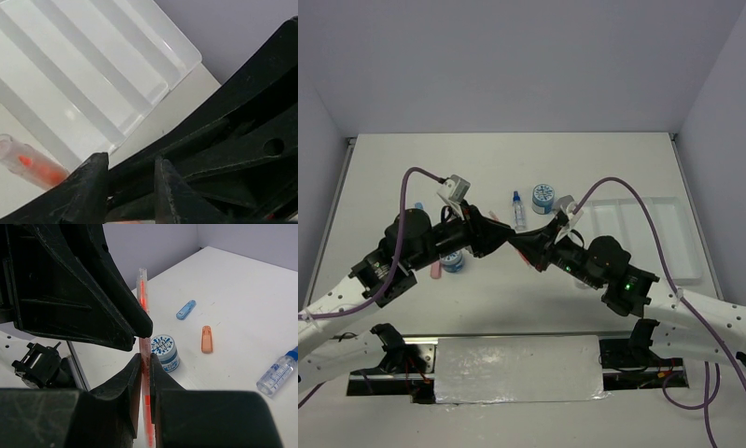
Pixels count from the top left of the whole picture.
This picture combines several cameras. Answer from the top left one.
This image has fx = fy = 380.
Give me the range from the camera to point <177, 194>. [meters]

The camera is 0.101 m from point <177, 194>.

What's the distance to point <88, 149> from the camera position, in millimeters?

About 500 mm from the camera.

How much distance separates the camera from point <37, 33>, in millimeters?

Roughly 541 mm.

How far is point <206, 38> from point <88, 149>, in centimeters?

The distance is about 38.9 cm.

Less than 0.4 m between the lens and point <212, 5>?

No

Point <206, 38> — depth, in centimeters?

77.1 cm.

